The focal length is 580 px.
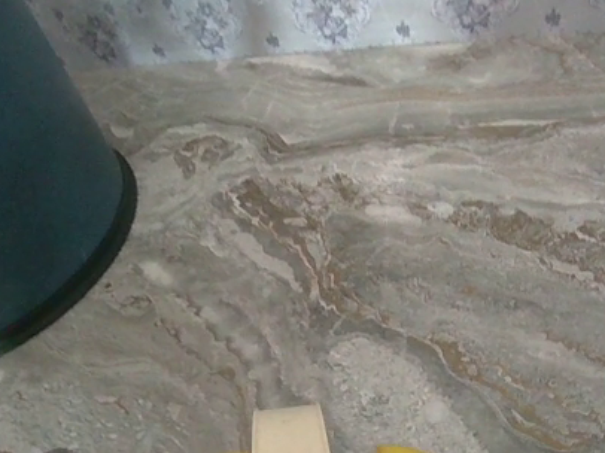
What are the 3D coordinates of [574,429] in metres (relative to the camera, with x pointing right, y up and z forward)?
(0.123, -0.092, 0.256)

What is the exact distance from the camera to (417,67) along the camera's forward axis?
47.4cm

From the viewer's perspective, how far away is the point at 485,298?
0.313m

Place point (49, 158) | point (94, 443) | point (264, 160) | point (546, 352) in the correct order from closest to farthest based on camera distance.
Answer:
point (546, 352)
point (94, 443)
point (49, 158)
point (264, 160)

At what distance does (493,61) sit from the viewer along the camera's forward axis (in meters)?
0.458

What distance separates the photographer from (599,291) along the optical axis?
0.300m

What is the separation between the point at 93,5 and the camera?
544 millimetres

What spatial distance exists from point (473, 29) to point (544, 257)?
0.235 metres

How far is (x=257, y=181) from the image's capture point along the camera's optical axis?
42.3 centimetres

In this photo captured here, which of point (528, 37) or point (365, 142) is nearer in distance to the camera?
point (365, 142)

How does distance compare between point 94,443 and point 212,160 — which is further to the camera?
point 212,160

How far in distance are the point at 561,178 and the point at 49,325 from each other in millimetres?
336

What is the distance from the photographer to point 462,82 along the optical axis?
0.449 meters

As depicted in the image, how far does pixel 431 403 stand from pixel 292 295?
0.343 feet

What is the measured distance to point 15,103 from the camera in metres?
0.329

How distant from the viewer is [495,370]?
284 mm

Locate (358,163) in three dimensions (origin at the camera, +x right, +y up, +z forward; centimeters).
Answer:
(3.9, 4.4, 41.2)

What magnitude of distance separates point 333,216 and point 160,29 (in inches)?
11.18

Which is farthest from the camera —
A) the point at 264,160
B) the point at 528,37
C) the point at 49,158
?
the point at 528,37

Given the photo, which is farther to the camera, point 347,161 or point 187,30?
point 187,30

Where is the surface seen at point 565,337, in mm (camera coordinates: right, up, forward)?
(132, -56, 287)

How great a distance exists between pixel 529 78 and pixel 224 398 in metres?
0.318

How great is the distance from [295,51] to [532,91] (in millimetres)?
212
